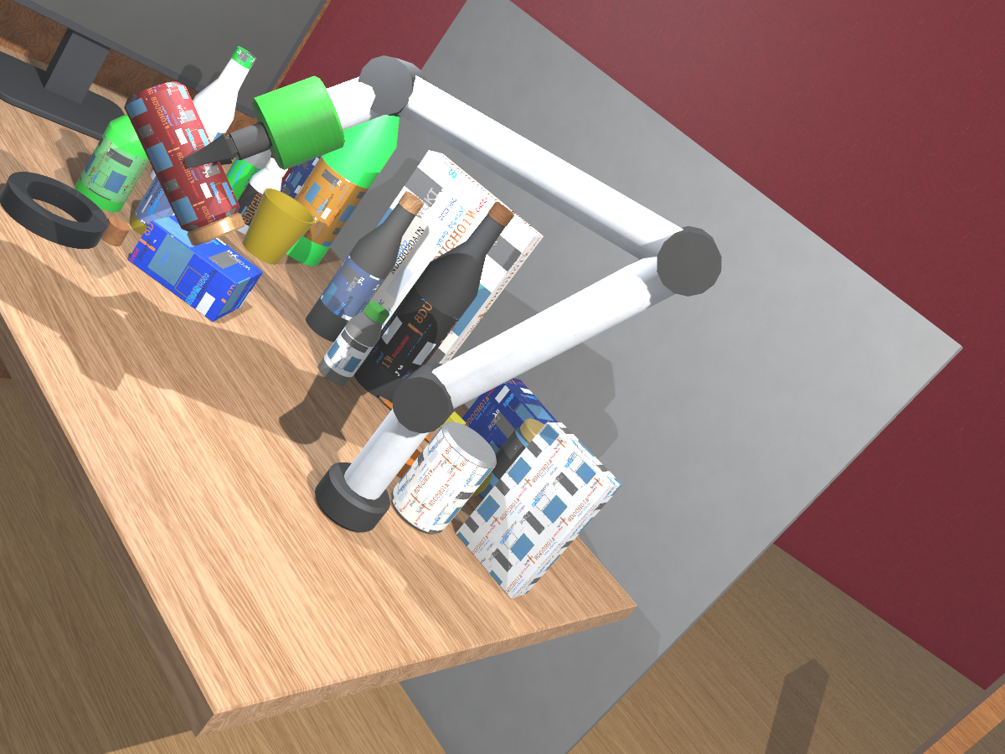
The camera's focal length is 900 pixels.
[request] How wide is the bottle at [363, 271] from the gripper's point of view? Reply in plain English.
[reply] The physical width of the bottle at [363, 271] comes out to 0.06 m.
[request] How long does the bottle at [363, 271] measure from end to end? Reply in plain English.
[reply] Lengthwise, the bottle at [363, 271] comes in at around 0.24 m.
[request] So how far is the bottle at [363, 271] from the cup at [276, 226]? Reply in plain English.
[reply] Between the bottle at [363, 271] and the cup at [276, 226], the distance is 0.18 m.
